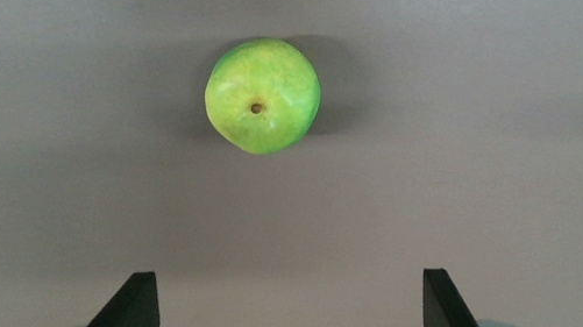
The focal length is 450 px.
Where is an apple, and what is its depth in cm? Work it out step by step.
Position in the image: (262, 94)
Edges: (223, 55), (303, 135)
Apparent size = sqrt((303 - 223)^2 + (135 - 55)^2) = 113 px
Actual size ≈ 7.9 cm
Distance from the camera = focal length * actual size / apparent size = 450 * 7.9 / 113 = 31.5 cm
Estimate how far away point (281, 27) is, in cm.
35.2
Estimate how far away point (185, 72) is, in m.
0.36
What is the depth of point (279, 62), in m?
0.30
